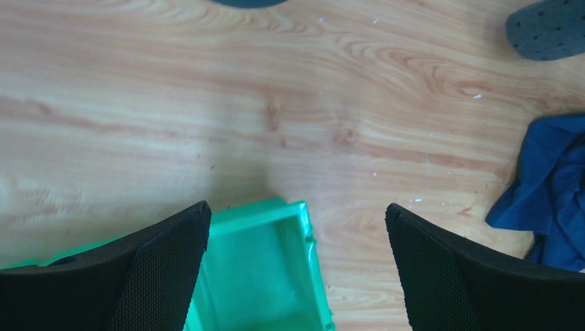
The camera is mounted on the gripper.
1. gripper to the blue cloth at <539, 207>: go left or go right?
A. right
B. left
A
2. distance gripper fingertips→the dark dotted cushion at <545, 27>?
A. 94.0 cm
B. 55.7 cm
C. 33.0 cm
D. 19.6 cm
C
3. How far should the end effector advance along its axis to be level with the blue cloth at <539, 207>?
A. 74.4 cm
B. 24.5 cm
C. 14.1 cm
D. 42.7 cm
C
